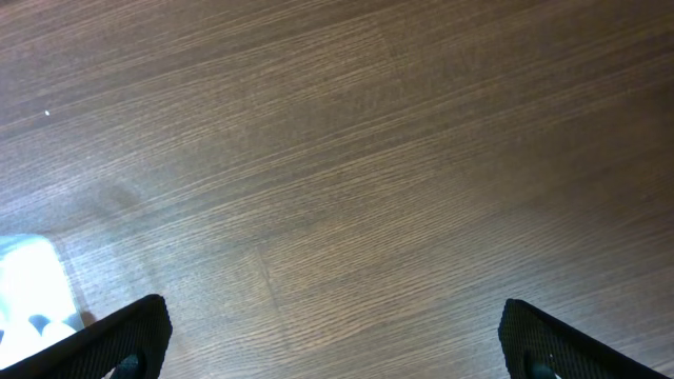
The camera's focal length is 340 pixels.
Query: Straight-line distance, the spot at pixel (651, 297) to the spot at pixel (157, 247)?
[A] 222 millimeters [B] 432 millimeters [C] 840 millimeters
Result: B
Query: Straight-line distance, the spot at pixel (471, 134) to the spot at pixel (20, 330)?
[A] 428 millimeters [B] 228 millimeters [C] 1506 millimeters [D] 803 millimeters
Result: A
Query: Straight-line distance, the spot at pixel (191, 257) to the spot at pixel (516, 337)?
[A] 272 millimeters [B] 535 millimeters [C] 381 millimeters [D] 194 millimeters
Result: A
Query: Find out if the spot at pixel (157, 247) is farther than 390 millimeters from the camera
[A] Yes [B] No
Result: B
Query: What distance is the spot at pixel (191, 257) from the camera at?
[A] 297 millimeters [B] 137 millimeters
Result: A
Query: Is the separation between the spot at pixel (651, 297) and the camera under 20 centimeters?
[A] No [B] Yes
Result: A
